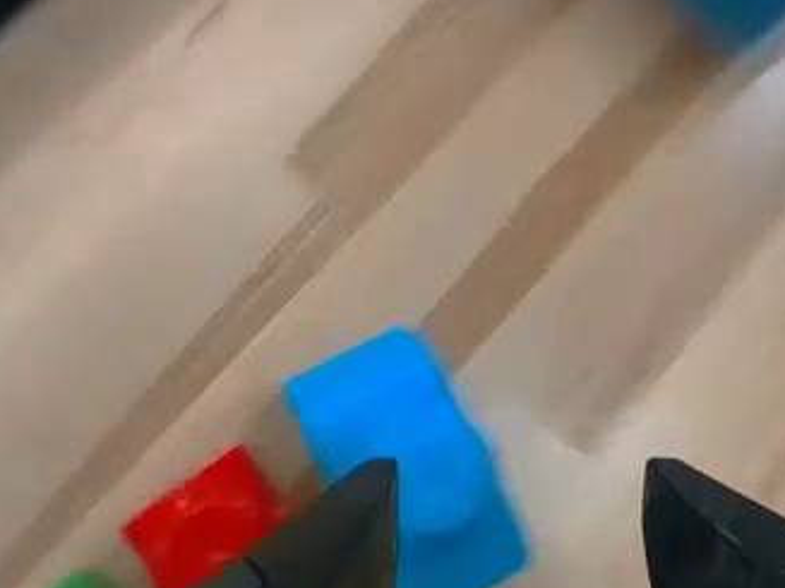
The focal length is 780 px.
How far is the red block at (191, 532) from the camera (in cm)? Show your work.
Real size ≈ 3.0 cm
Edge pixels: (144, 564), (268, 481)
Size in the image = √((268 - 144)² + (564 - 481)²) = 149 px
Depth = focal length · real size / size in the image = 780 · 3.0 / 149 = 15.7 cm
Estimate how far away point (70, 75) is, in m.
0.189
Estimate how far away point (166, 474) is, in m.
0.184
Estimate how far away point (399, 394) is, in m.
0.161
